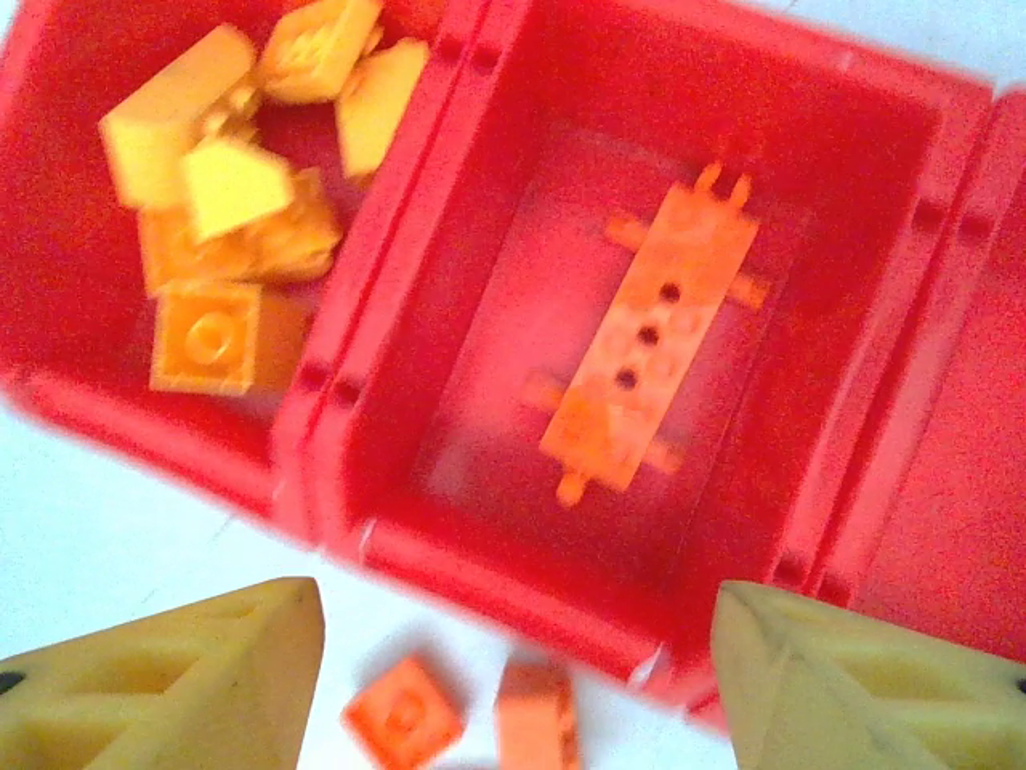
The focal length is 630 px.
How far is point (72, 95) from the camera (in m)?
0.181
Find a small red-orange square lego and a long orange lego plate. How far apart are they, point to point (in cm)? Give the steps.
Small red-orange square lego: pixel (401, 717), depth ≈ 21.7 cm
Long orange lego plate: pixel (678, 279), depth ≈ 20.4 cm
Gap in the image plane ≈ 17.6 cm
Depth gap = 21.7 - 20.4 = 1.3 cm
Straight-line distance = √(gap in the image plane² + depth gap²) = √(17.6² + 1.3²) = 17.6 cm
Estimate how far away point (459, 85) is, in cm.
15.4
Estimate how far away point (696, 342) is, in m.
0.202
